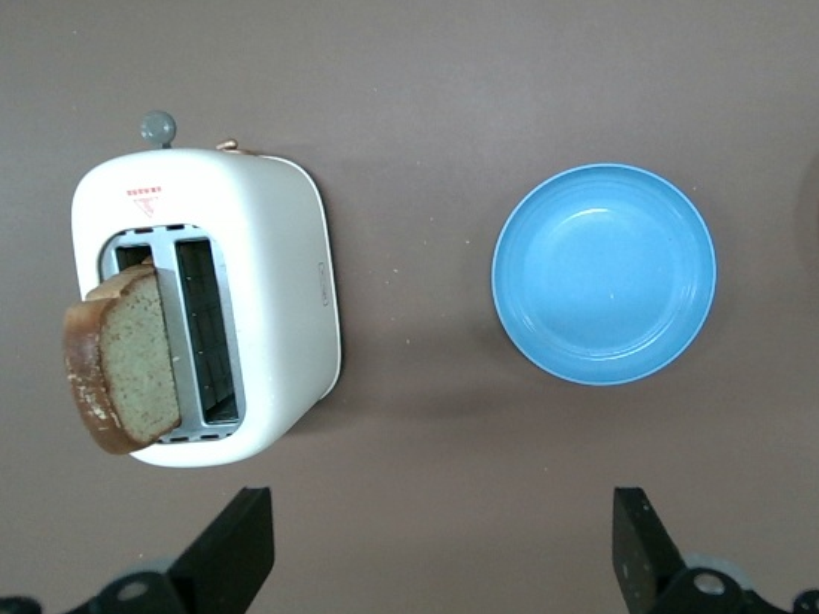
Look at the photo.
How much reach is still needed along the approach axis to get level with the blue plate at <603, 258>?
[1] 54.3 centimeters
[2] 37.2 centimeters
[2]
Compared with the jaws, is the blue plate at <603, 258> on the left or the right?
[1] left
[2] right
[2]
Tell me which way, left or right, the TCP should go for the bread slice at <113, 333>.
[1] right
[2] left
[2]
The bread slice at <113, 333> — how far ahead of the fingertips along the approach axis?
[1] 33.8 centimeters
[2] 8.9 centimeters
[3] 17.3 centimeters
[3]
